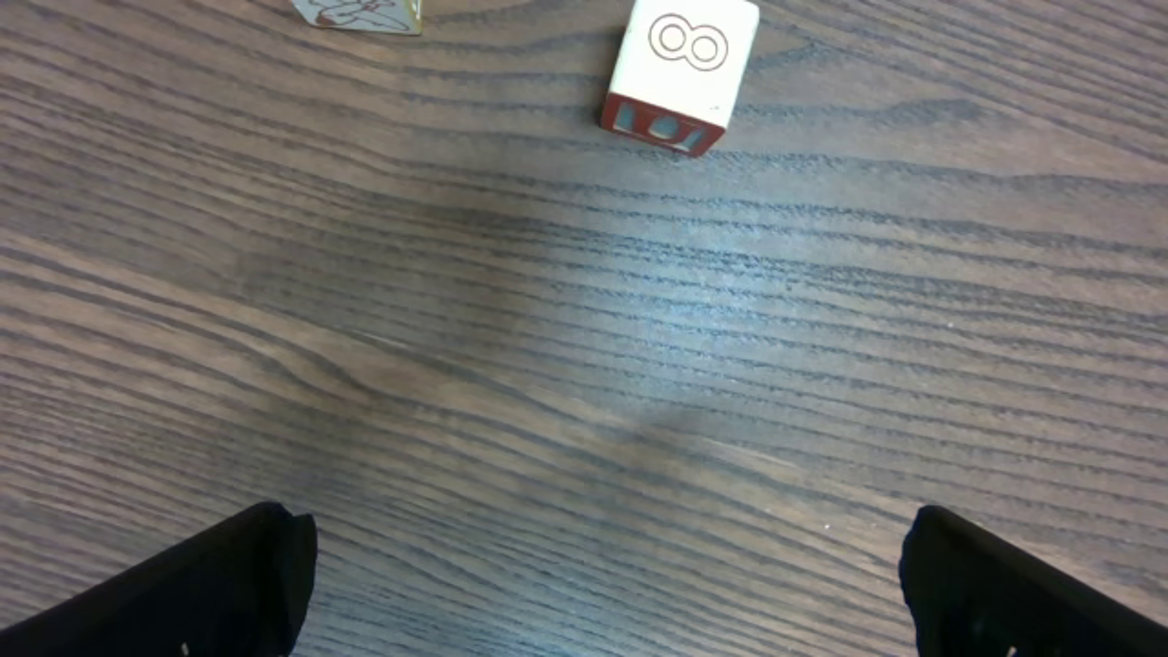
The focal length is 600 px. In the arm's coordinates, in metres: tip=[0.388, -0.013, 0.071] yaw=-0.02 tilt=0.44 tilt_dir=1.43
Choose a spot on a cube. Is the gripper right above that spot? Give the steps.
Cube: at (687, 44)
Where the gripper would land: (566, 442)
Error right in the picture ≈ 0.026 m
Error up in the picture ≈ 0.101 m
Picture right, in the arm's axes = (cos(yaw), sin(yaw)) = (cos(-0.02), sin(-0.02)) = (1.000, -0.020)
Picture up, in the arm's axes = (-sin(yaw), cos(yaw)) = (0.020, 1.000)
Move = error right × picture right + error up × picture up = 0.026 × (1.000, -0.020) + 0.101 × (0.020, 1.000) = (0.028, 0.100) m
New position = tip + move = (0.388, -0.013) + (0.028, 0.100) = (0.416, 0.087) m
Length of the move = √(0.028² + 0.100²) = 0.104 m
Lined up (within 0.02 m)? 0.104 ≥ 0.02, so no
